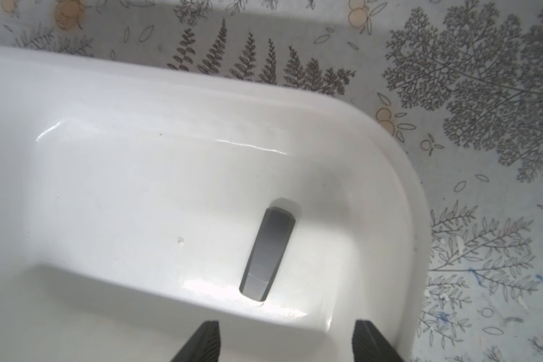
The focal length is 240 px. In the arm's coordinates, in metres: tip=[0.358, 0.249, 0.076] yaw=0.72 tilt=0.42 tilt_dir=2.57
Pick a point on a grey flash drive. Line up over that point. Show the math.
Grey flash drive: at (267, 254)
Going straight down, the gripper lands at: (298, 276)
Error right in the picture ≈ -0.019 m
Error up in the picture ≈ 0.014 m
Picture right, in the arm's axes = (cos(yaw), sin(yaw)) = (cos(0.72), sin(0.72)) = (0.752, 0.659)
Picture up, in the arm's axes = (-sin(yaw), cos(yaw)) = (-0.659, 0.752)
Move = error right * picture right + error up * picture up = -0.019 * (0.752, 0.659) + 0.014 * (-0.659, 0.752) = (-0.024, -0.002) m
Goal = tip + move = (0.358, 0.249) + (-0.024, -0.002) = (0.334, 0.247) m
Length of the move = sqrt((-0.024)^2 + (-0.002)^2) = 0.024 m
Lined up before moving (within 0.02 m)? 0.024 >= 0.02, so no
